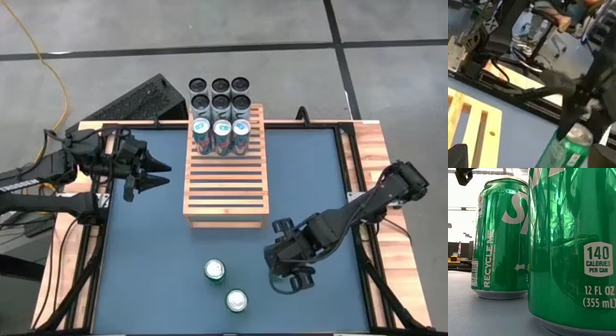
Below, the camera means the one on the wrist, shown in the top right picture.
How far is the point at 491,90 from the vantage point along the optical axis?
75.9cm

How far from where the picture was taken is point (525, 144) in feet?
2.28

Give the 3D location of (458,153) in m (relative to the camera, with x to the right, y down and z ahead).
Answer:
(-0.024, 0.022, 0.092)

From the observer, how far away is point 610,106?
0.44m

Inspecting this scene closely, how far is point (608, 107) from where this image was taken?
43.8 centimetres

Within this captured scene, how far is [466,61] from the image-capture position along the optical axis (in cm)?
74.4

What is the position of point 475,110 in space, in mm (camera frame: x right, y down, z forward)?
(-75, 35, 388)

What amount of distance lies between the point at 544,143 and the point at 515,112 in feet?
0.37

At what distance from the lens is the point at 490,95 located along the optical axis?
762 mm

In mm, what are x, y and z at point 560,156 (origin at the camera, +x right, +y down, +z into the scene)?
(44, 116, 474)

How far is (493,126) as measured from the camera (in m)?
0.38

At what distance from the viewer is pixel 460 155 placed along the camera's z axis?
3.59 inches

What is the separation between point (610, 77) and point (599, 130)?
94 mm

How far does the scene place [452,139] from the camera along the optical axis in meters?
0.32
